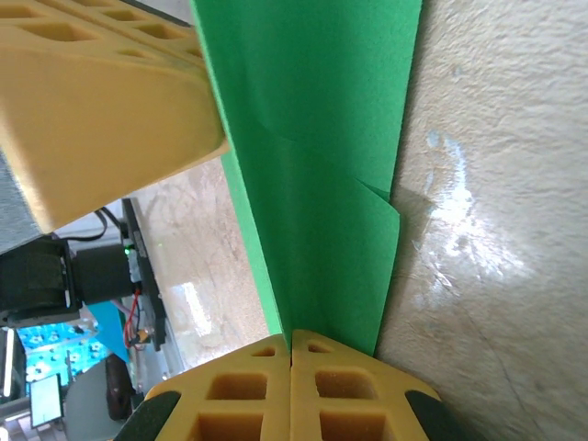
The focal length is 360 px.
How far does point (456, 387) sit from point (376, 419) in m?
0.015

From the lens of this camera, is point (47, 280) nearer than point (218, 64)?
No

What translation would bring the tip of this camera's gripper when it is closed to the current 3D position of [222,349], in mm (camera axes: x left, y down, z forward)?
(36, 34, 92)

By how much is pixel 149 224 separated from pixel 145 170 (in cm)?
30.9

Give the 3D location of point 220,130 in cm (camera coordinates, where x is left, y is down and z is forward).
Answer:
(1.4, -1.8, 7.2)

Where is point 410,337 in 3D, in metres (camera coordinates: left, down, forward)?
(-0.023, 0.023, 0.069)

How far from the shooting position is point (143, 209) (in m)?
0.375

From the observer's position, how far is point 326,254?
80 millimetres

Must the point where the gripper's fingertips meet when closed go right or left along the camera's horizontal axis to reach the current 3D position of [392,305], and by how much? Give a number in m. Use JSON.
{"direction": "right", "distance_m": 0.019}

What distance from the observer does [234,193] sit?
134 millimetres

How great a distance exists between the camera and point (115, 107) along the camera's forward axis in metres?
0.062

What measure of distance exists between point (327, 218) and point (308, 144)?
0.052 ft

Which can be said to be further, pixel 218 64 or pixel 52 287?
pixel 52 287

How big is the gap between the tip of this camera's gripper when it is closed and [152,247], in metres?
0.302

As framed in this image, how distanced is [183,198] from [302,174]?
0.150 metres

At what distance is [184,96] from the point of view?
0.214ft

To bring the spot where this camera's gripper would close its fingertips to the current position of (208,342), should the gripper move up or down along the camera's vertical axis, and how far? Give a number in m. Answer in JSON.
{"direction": "down", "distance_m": 0.039}

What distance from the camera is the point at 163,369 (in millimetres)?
440

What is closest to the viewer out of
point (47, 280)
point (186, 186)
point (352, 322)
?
point (352, 322)

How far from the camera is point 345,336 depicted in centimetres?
8.4

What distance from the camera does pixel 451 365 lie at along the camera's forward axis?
0.062 meters

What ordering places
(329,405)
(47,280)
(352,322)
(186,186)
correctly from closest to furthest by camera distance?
(329,405)
(352,322)
(186,186)
(47,280)

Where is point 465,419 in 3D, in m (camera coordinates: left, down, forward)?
(-0.029, 0.034, 0.061)

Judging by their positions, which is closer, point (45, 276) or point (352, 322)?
point (352, 322)

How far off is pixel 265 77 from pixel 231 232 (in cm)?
8.6

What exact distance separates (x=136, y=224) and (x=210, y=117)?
0.407 meters

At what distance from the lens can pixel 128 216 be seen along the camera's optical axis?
1.445 ft
